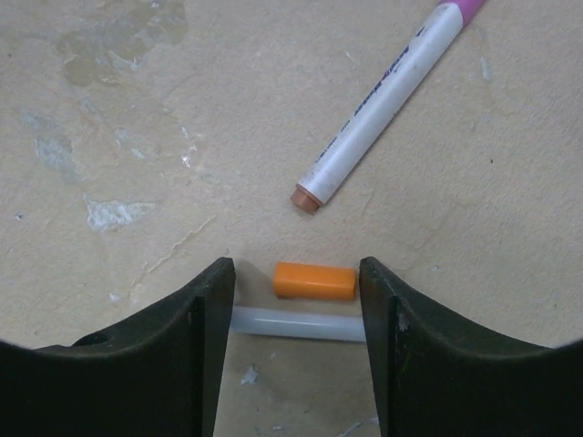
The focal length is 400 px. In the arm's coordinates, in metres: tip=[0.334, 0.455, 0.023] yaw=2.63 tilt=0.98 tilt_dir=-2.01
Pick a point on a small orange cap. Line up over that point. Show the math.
Small orange cap: at (315, 280)
Going straight down, the gripper lands at: (296, 265)
Error right in the picture: about 0.007 m
Error up in the picture: about -0.006 m
Picture right, in the arm's axes = (cos(yaw), sin(yaw)) = (cos(2.63), sin(2.63)) = (-0.872, 0.490)
Picture up, in the arm's axes = (-sin(yaw), cos(yaw)) = (-0.490, -0.872)
Move = error right * picture right + error up * picture up = 0.007 * (-0.872, 0.490) + (-0.006) * (-0.490, -0.872) = (-0.003, 0.009) m
New position = tip + move = (0.334, 0.455) + (-0.003, 0.009) = (0.331, 0.464) m
Length of the move = sqrt((-0.003)^2 + 0.009^2) = 0.009 m
Lined up to begin with (within 0.02 m)? 0.009 < 0.02, so yes
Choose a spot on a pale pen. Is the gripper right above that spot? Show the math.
Pale pen: at (299, 323)
Going straight down, the gripper lands at: (296, 265)
Error right in the picture: about 0.000 m
Error up in the picture: about -0.023 m
Picture right, in the arm's axes = (cos(yaw), sin(yaw)) = (cos(2.63), sin(2.63)) = (-0.872, 0.490)
Picture up, in the arm's axes = (-sin(yaw), cos(yaw)) = (-0.490, -0.872)
Move = error right * picture right + error up * picture up = 0.000 * (-0.872, 0.490) + (-0.023) * (-0.490, -0.872) = (0.011, 0.020) m
New position = tip + move = (0.334, 0.455) + (0.011, 0.020) = (0.345, 0.475) m
Length of the move = sqrt(0.011^2 + 0.020^2) = 0.023 m
Lined up (within 0.02 m)? 0.023 >= 0.02, so no
